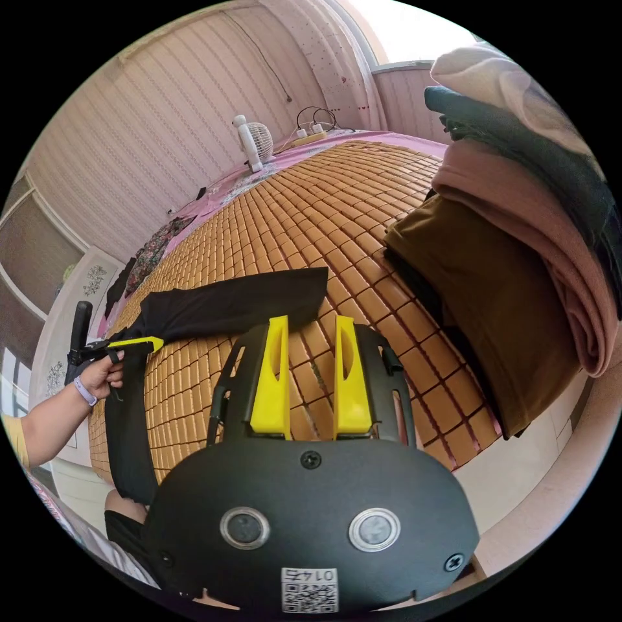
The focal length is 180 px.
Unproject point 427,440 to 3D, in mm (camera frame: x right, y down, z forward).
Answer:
(95, 102, 112)

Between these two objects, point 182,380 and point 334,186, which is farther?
point 334,186

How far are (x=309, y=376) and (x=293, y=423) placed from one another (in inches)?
1.98

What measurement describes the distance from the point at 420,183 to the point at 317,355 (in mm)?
367

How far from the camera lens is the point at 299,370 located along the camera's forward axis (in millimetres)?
184

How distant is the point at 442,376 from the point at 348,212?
10.68 inches

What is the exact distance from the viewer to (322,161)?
45.6 centimetres

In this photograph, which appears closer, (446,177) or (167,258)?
(446,177)

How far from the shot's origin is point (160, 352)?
320mm

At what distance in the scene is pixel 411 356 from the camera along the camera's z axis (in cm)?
14.8

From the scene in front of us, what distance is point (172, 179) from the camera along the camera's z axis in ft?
3.379

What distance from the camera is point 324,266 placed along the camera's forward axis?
229 millimetres

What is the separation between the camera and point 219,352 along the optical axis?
250mm

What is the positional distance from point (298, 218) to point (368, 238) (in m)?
0.158

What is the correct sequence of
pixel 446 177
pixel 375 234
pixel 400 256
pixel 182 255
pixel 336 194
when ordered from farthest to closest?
pixel 182 255 → pixel 336 194 → pixel 375 234 → pixel 400 256 → pixel 446 177

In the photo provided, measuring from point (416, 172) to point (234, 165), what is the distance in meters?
1.623

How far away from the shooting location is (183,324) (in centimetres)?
30.2

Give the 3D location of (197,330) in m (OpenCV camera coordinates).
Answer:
(-0.193, 0.022, 0.274)

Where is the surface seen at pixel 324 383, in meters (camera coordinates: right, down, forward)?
(0.013, 0.064, 0.169)

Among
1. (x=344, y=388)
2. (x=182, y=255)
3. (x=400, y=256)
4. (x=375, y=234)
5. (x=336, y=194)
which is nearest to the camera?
(x=344, y=388)

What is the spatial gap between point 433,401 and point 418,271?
123mm

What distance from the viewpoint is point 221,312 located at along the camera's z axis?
0.274 metres

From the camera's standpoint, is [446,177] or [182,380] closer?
[446,177]
